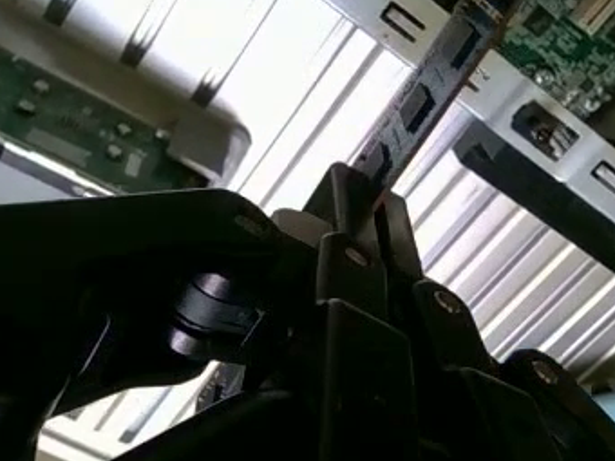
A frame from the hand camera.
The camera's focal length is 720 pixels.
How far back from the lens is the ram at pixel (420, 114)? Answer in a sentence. The z-distance from the camera to the ram at pixel (420, 114) is 14.9 centimetres.
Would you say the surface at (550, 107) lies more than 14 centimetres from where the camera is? Yep.
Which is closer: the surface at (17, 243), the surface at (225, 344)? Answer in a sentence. Checking the surface at (17, 243) against the surface at (225, 344), the one with less depth is the surface at (17, 243).
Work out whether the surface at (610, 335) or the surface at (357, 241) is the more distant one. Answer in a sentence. When the surface at (610, 335) and the surface at (357, 241) are compared by camera distance, the farther is the surface at (610, 335).
